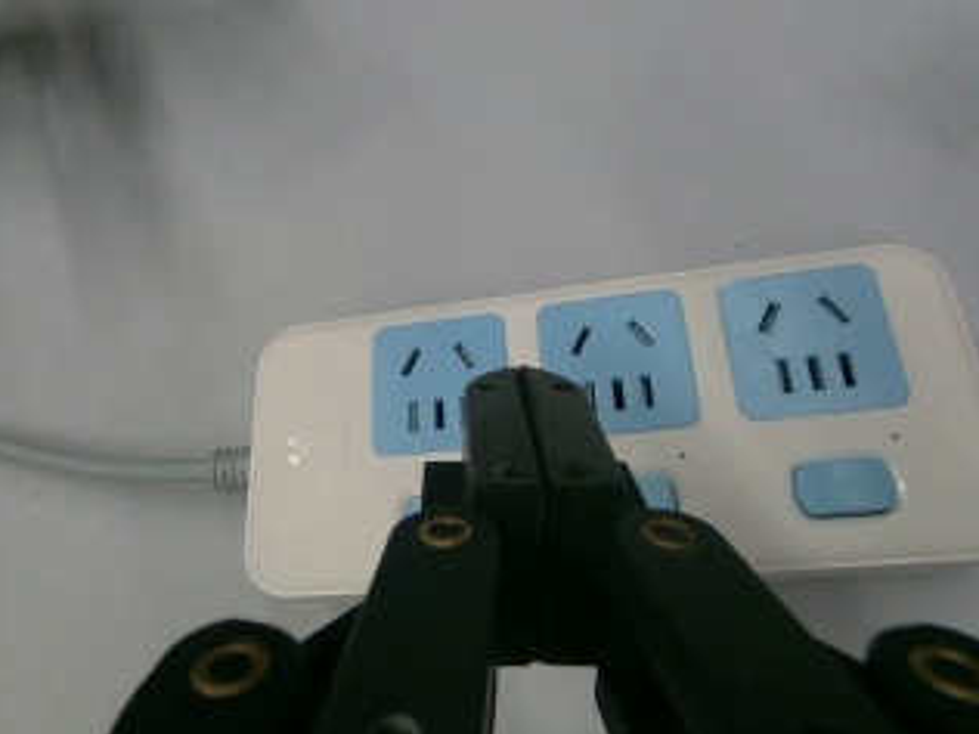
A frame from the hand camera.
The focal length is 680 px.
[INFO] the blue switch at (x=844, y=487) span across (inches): 0.4
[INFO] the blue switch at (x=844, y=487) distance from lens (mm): 135
